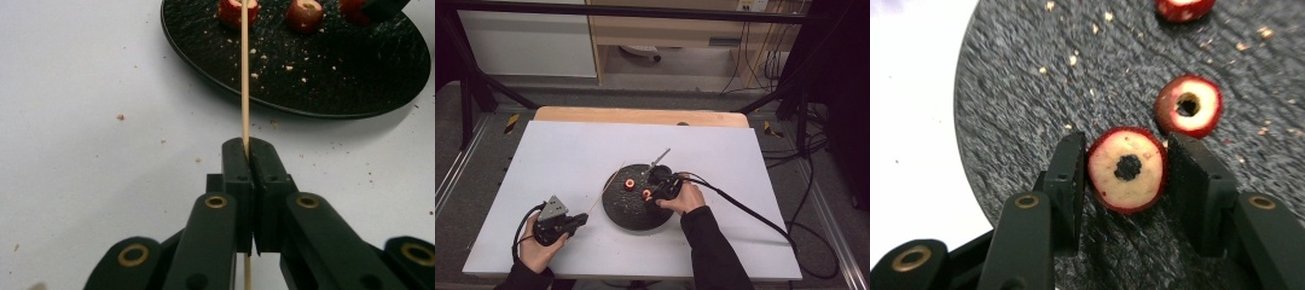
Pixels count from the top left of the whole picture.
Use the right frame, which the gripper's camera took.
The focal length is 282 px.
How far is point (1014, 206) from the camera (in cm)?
6.6
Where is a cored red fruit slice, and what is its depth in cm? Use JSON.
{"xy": [1126, 170], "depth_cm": 9.7}
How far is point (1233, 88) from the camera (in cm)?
13.3
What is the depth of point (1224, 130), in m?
0.131
